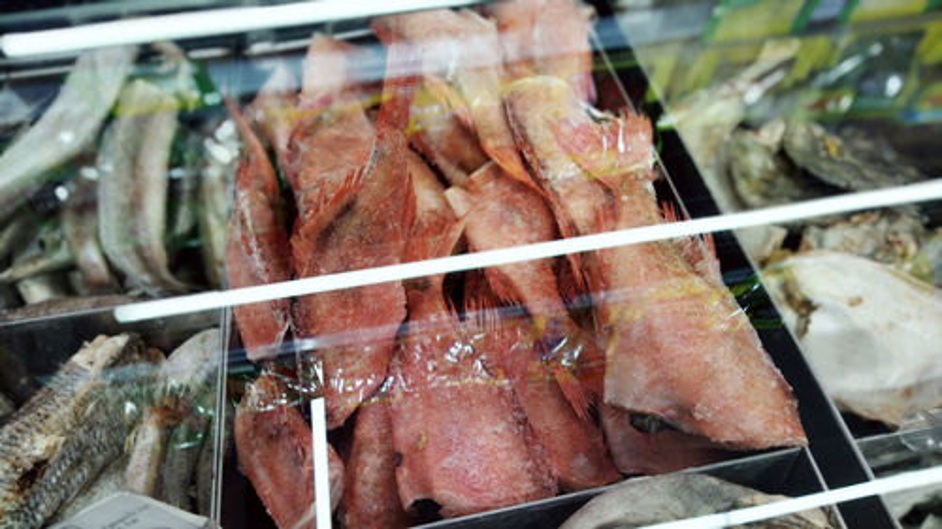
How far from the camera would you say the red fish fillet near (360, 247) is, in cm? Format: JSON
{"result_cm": 62.5}

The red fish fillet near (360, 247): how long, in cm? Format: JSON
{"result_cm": 26.0}

